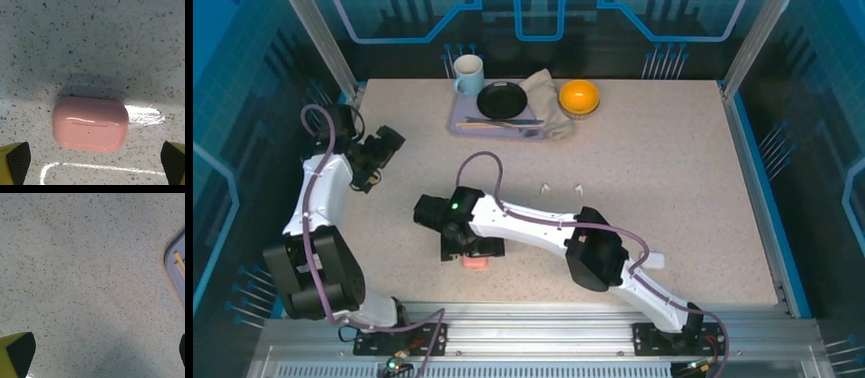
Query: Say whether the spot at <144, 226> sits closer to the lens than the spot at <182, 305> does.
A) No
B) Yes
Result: B) Yes
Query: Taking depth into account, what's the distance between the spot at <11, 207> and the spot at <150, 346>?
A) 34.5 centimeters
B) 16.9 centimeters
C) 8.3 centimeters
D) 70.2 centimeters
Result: A) 34.5 centimeters
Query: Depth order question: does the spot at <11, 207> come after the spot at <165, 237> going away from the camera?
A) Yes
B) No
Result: B) No
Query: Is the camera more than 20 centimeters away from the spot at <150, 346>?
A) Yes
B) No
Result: A) Yes
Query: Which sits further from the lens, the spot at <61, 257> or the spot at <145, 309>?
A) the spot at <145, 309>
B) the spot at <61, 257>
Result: A) the spot at <145, 309>
